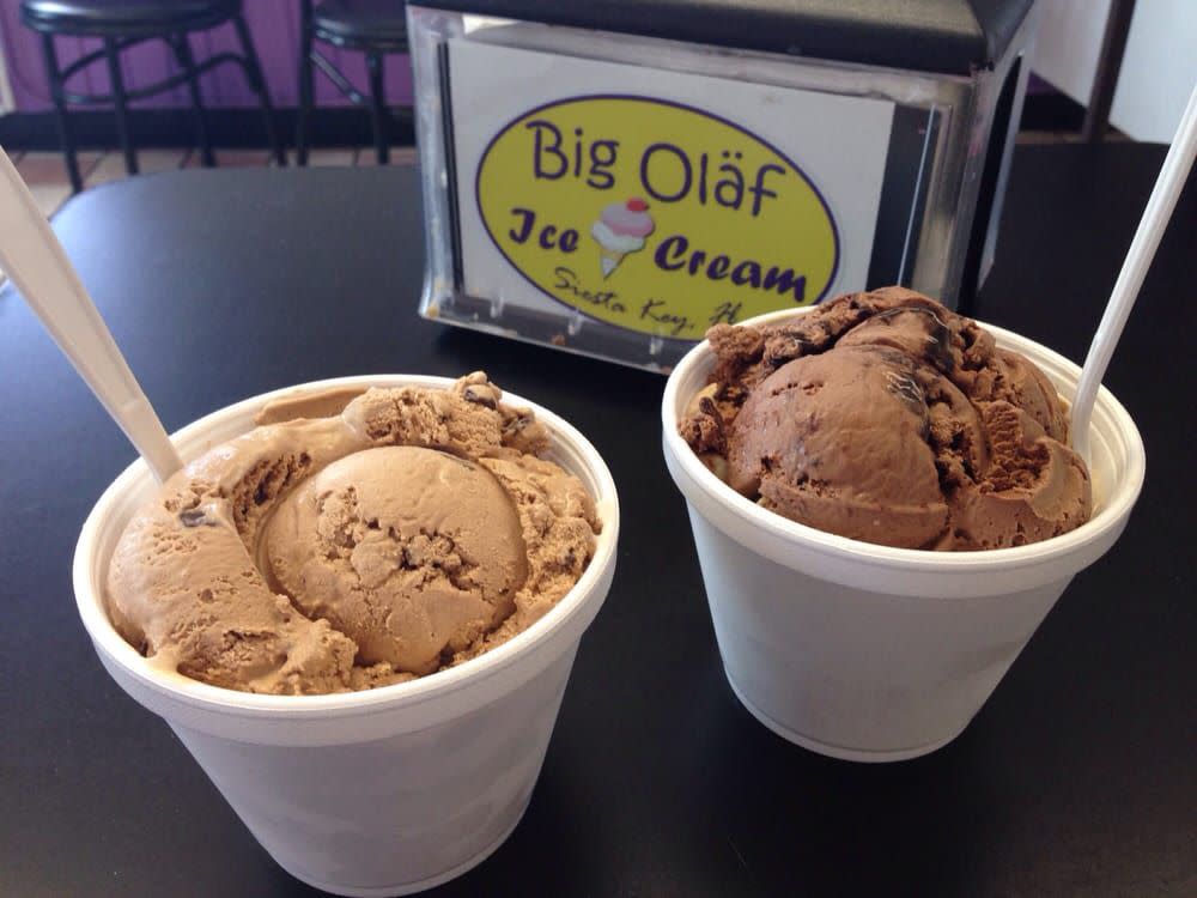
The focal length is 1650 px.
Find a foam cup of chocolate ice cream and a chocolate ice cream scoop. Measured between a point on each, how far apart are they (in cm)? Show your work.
Foam cup of chocolate ice cream: at (885, 510), depth ~ 30.4 cm
Chocolate ice cream scoop: at (892, 428), depth ~ 30.8 cm
Offset across the image ~ 1.5 cm
Depth offset = 30.8 - 30.4 = 0.4 cm
Total distance = sqrt(offset across the image**2 + depth offset**2) = sqrt(1.5**2 + 0.4**2) = 1.6 cm
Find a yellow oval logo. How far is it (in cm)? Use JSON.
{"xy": [655, 214], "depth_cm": 41.2}
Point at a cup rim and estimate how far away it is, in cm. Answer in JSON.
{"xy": [335, 699], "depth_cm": 27.0}
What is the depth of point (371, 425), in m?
0.315
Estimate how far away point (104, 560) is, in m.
0.304
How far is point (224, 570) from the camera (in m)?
0.290
